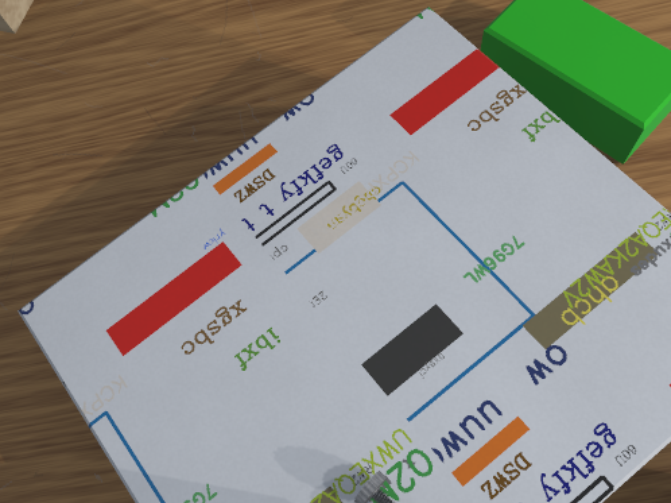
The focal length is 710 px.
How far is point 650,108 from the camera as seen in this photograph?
0.200m

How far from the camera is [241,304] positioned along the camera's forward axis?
160 millimetres

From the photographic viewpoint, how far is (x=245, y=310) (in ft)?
0.521

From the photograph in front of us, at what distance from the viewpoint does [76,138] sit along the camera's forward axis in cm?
24.0

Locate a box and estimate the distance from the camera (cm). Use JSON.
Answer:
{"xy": [395, 333], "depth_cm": 15.4}

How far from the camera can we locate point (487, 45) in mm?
220

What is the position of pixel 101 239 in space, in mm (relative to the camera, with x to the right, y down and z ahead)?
(-76, -4, 225)

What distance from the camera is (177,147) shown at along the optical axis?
235 millimetres

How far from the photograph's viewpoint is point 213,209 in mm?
169

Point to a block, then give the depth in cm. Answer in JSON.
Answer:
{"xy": [588, 66], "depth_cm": 20.7}

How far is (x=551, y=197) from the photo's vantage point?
163mm

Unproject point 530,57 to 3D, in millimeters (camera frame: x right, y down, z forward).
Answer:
(57, -57, 211)
